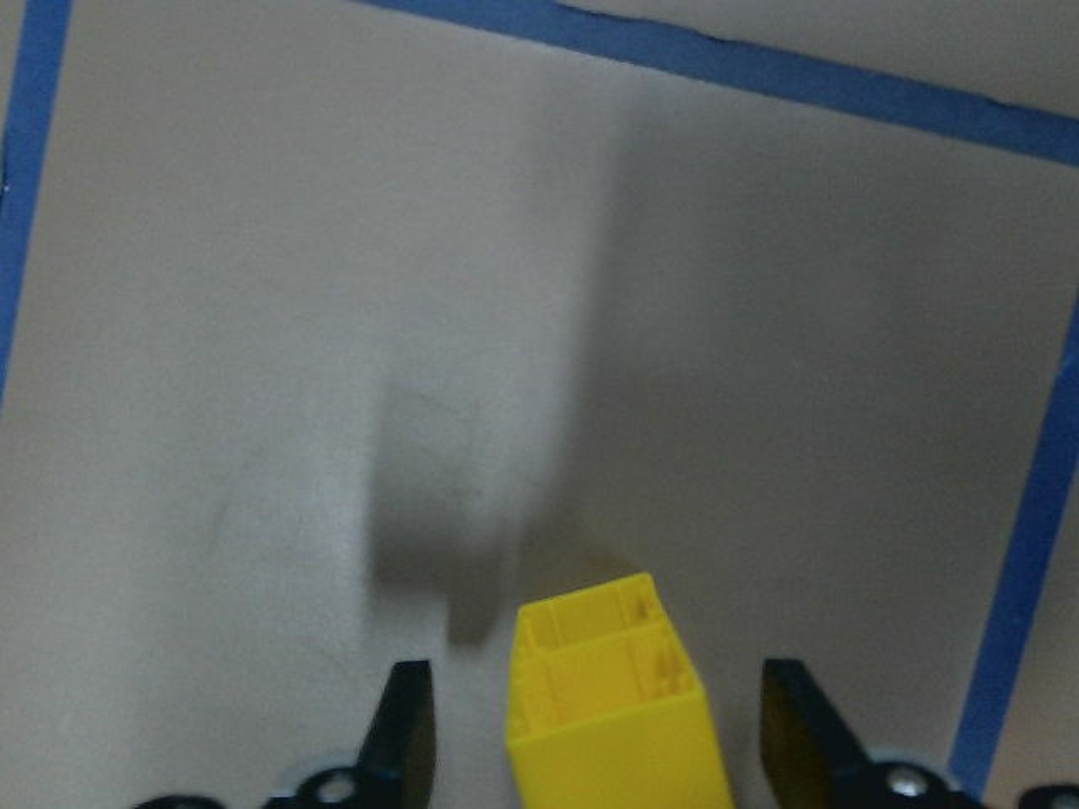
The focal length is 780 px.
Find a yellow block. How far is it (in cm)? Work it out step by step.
Pixel: (614, 698)
Endpoints: (506, 734), (701, 687)
Size in the image = √((701 − 506)² + (734 − 687)²) = 201 px
Real size ≈ 3.2 cm
Distance = focal length × real size ÷ size in the image = 780 × 3.2 ÷ 201 = 12.4 cm
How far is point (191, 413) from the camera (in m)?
0.179
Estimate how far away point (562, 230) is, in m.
0.175
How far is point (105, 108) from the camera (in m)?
0.174
